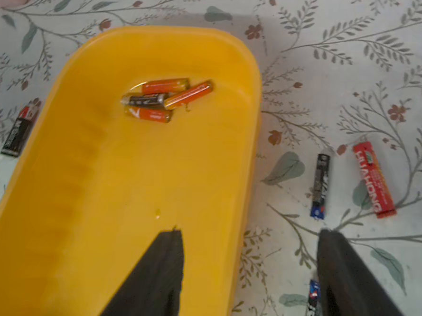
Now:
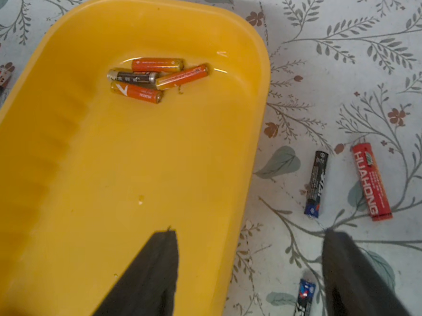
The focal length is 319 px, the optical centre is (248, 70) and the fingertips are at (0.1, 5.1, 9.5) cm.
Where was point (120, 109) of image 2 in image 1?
[134, 131]
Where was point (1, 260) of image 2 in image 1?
[39, 278]
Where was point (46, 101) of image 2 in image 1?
[68, 130]
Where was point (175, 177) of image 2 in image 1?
[187, 190]
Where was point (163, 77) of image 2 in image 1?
[170, 97]
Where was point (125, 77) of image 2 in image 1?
[137, 101]
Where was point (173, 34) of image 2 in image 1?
[175, 56]
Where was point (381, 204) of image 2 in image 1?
[384, 201]
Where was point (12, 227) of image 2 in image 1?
[47, 248]
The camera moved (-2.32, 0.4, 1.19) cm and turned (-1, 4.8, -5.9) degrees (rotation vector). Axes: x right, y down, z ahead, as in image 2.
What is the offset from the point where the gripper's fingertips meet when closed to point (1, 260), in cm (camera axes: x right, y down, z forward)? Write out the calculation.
Same point in image 1: (39, 278)
Lens distortion: small, but non-square pixels can throw off triangulation
Depth by eye ≈ 19.9 cm
Right of the camera ≈ -15.5 cm
Down from the camera ≈ 11.1 cm
Offset = (right, down, depth) - fingertips = (-15.5, 11.1, 19.9) - (0.1, 5.1, 9.5) = (-15.6, 6.0, 10.4) cm
Between the fingers? no
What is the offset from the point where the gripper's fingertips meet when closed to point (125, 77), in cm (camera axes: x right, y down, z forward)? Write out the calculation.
Same point in image 1: (137, 101)
Lens distortion: small
Without the rotation = (137, 101) rotated by (1, -4.8, 5.9) degrees = (104, 83)
Disparity in x = 104 - 125 = -21 px
Pixels from centre = 104 - 248 = -144 px
Depth = (focal length · move right - pixels from centre · move ahead) / disparity = (319 · (-2.32) - (-144) · 1.19) / (-21) = (-740.08 - (-171.36)) / (-21) = -568.72 / (-21) = 27.1 cm
Right of the camera = (x - centre x) · depth / focal length = (125 - 248) · 27.1 / 319 = -10.4 cm
Down from the camera = (y - centre y) · depth / focal length = (77 - 70) · 27.1 / 319 = 0.6 cm
Offset = (right, down, depth) - fingertips = (-10.4, 0.6, 27.1) - (0.1, 5.1, 9.5) = (-10.5, -4.5, 17.6) cm
Between the fingers? no
